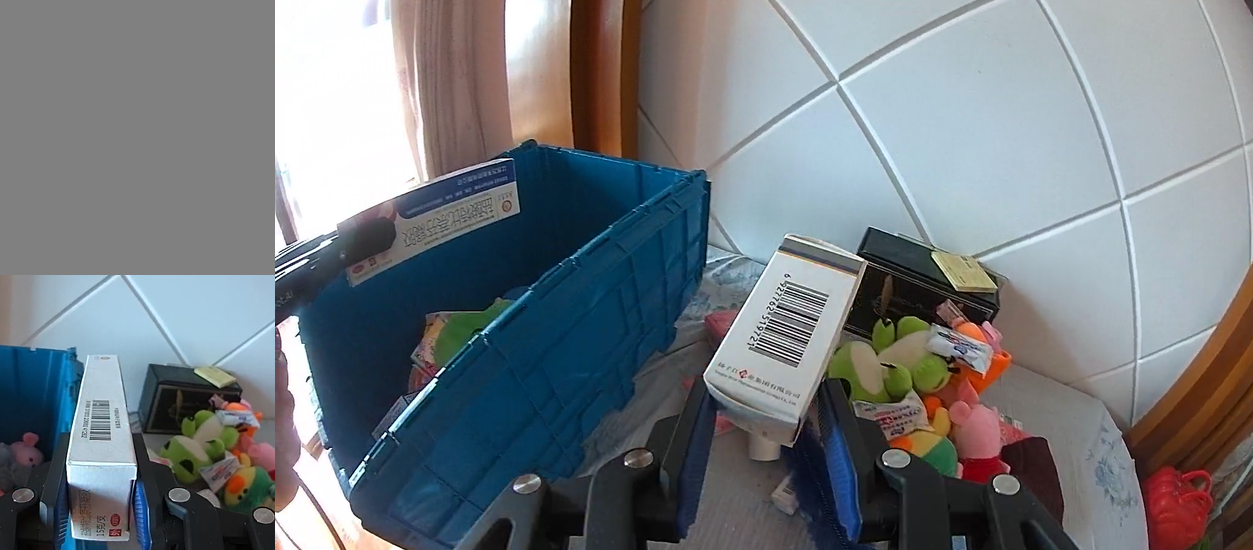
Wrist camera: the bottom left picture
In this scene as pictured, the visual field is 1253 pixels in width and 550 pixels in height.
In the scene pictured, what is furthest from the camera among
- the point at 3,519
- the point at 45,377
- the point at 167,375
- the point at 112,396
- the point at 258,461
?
the point at 167,375

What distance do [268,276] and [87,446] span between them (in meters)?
0.91

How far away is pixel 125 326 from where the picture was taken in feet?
2.60

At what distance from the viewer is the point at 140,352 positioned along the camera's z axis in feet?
2.78

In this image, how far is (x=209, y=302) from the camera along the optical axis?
78.7cm

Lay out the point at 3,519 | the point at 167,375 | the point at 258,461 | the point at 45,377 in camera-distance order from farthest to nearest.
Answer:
the point at 167,375
the point at 258,461
the point at 45,377
the point at 3,519

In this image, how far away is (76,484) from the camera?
0.309 ft

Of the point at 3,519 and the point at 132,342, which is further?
the point at 132,342

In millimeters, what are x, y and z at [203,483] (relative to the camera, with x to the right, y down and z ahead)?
(170, 183, 692)

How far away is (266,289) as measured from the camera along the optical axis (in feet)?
2.58

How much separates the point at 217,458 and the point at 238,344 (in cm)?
41.8

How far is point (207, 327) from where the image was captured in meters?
0.83

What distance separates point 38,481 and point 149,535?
4.1 centimetres

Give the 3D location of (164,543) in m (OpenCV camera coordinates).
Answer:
(0.008, 0.037, 0.073)

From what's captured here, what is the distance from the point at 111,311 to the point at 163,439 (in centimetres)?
40.9

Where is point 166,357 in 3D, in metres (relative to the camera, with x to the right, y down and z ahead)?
(0.094, -0.170, 0.873)

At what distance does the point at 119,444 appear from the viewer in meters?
0.10

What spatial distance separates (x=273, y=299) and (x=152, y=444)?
2.027ft

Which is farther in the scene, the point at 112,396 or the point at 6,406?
the point at 6,406

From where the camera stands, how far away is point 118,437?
0.353 feet

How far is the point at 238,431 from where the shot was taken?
2.348ft

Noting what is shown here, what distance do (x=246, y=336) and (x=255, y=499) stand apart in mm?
538

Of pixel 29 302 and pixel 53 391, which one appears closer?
pixel 53 391
